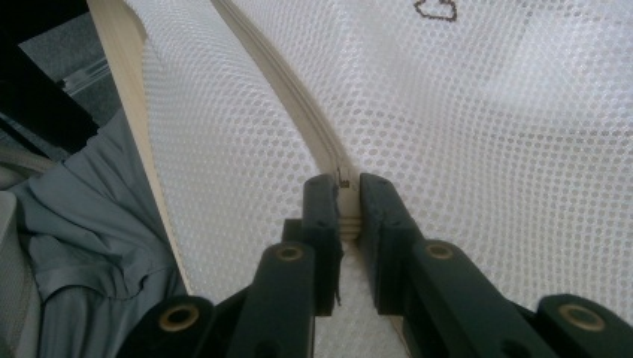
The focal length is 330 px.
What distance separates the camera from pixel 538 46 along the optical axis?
0.164 m

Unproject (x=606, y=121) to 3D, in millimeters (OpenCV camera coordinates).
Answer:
(140, -28, 155)

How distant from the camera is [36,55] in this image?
1.364 metres

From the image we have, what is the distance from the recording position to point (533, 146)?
16.3 centimetres

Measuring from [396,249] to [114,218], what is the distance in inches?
10.50

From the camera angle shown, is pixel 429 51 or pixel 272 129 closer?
pixel 272 129

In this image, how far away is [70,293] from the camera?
22.9cm

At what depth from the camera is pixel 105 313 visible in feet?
0.802

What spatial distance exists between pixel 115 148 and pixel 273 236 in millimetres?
254

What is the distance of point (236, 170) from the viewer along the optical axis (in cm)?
12.4

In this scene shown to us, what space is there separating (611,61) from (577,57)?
1.4cm

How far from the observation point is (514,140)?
0.540ft

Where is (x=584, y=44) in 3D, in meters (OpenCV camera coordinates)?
(0.131, -0.066, 0.157)

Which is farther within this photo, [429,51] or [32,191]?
[32,191]

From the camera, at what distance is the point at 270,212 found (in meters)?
0.111

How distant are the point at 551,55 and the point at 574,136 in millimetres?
42

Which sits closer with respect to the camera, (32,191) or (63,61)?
(32,191)

